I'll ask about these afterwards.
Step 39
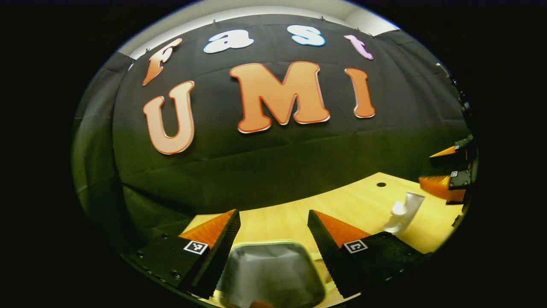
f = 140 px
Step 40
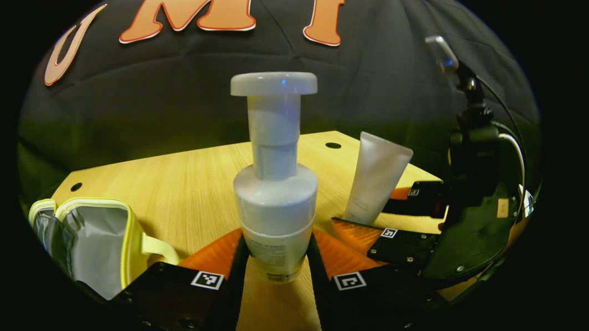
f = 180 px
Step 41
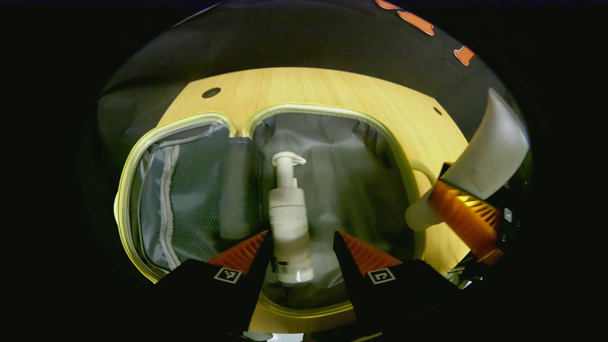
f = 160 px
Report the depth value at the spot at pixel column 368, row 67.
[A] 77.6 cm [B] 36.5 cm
B
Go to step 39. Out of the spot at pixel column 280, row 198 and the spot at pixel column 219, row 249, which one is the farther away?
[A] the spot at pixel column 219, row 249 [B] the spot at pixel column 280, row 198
B
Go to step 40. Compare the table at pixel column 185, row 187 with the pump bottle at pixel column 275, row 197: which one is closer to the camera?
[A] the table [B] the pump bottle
B
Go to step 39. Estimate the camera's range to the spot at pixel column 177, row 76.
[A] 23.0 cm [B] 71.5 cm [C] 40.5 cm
C
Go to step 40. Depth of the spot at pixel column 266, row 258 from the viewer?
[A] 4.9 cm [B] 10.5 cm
B
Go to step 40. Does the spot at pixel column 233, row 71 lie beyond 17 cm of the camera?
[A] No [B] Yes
B
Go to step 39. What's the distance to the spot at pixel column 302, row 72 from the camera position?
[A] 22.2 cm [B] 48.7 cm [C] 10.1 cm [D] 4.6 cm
B
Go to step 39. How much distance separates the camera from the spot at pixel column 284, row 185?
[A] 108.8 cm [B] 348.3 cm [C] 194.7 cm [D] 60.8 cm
D
